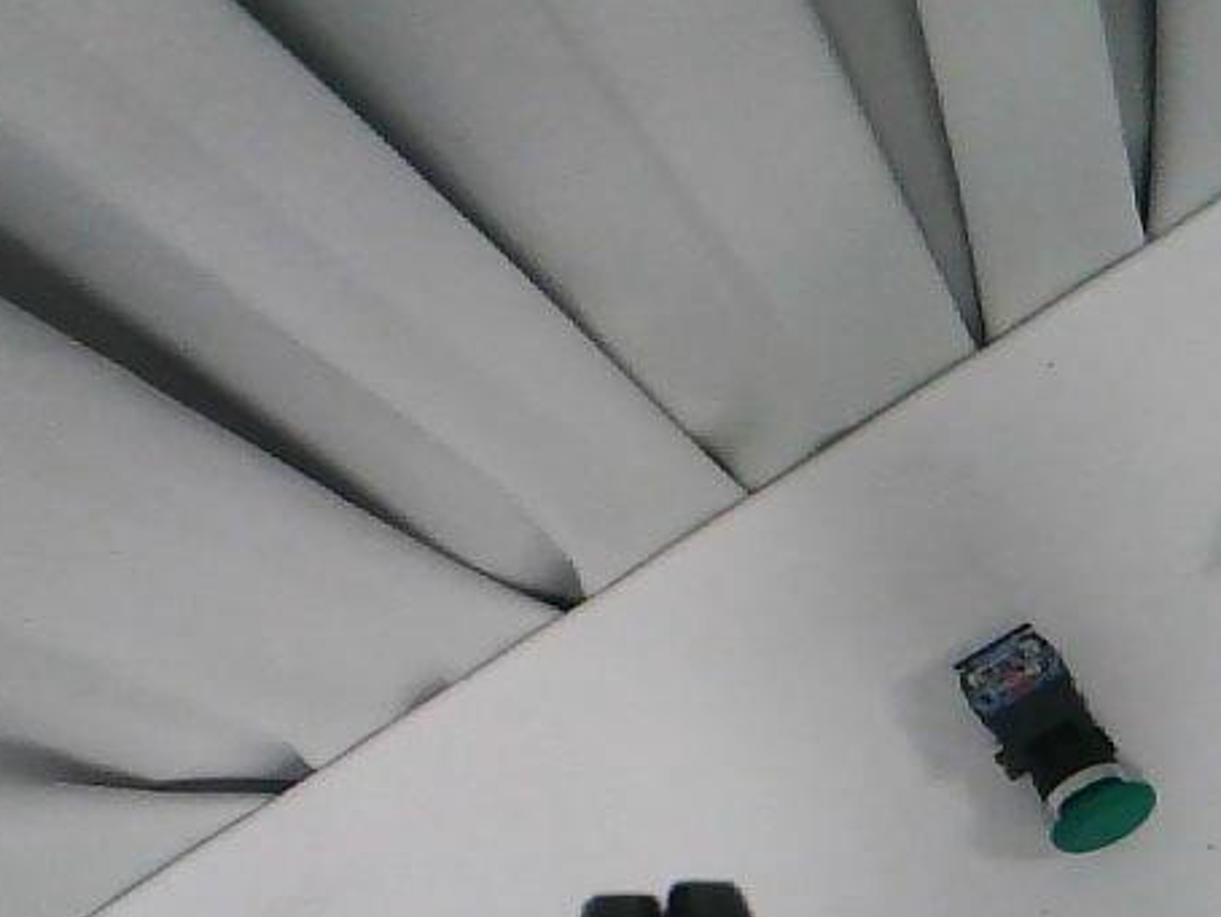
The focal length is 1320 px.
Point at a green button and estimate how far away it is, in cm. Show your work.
Pixel: (1106, 810)
Opposite edges: (1052, 838), (1153, 788)
Span in the image = sqrt((1153 - 1052)^2 + (838 - 788)^2) = 113 px
Real span ≈ 3.8 cm
Distance = focal length * real span / span in the image = 1320 * 3.8 / 113 = 44.4 cm
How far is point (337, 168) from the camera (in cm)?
33.4
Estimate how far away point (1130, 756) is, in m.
0.481
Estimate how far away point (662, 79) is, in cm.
35.1
